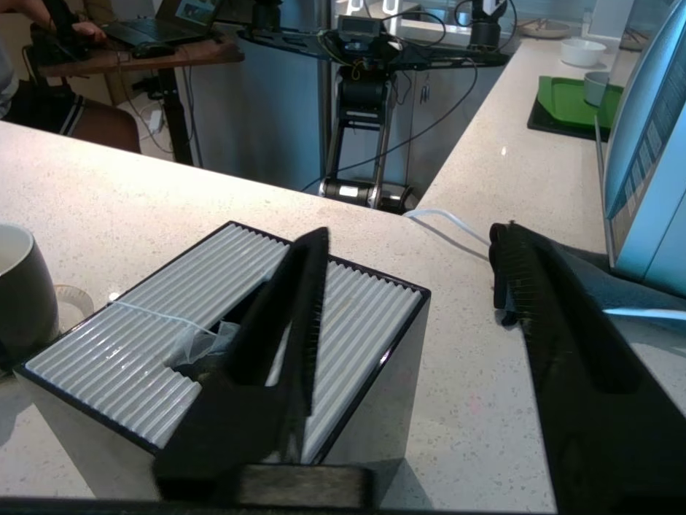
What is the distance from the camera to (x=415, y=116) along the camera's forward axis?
1552mm

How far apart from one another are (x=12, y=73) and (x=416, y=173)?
1235 millimetres

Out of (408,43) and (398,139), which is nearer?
(408,43)

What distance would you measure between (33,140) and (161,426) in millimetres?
746

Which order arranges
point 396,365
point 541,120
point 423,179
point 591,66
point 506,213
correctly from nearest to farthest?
1. point 396,365
2. point 506,213
3. point 541,120
4. point 591,66
5. point 423,179

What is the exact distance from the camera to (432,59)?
1.309m

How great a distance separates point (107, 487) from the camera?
22.8 centimetres

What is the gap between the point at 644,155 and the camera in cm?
43.0

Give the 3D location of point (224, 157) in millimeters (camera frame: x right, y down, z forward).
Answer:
(-495, -425, 2073)

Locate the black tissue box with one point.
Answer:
[226,338]

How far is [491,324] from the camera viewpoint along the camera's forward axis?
16.93 inches

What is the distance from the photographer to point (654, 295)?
388 millimetres

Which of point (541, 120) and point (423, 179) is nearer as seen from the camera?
point (541, 120)

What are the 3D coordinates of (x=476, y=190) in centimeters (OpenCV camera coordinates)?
(18.6, -9.2, 63.9)

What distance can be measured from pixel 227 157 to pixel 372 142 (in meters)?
0.799

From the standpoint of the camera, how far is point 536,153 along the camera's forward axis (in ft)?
2.427

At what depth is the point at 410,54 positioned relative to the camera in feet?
4.257

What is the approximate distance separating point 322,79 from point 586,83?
3.279ft
